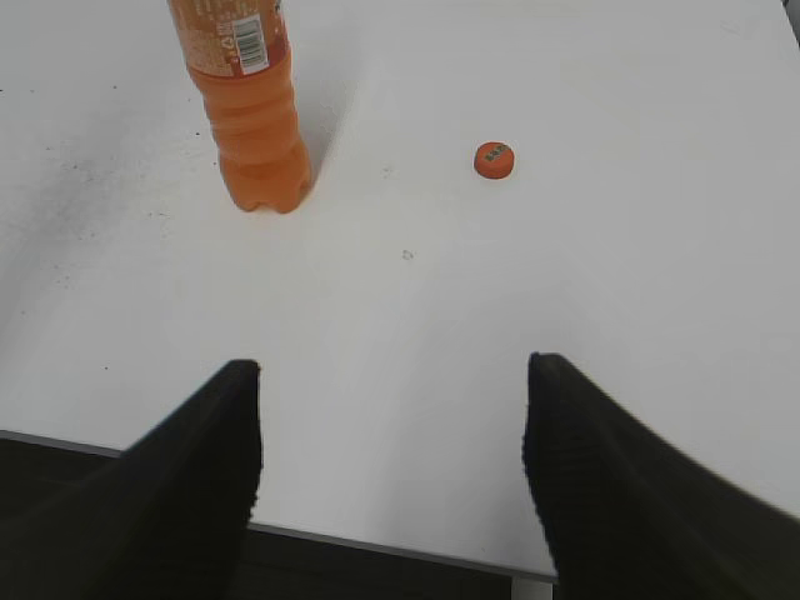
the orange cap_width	29 mm.
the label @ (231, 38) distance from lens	339 mm.
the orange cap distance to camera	462 mm.
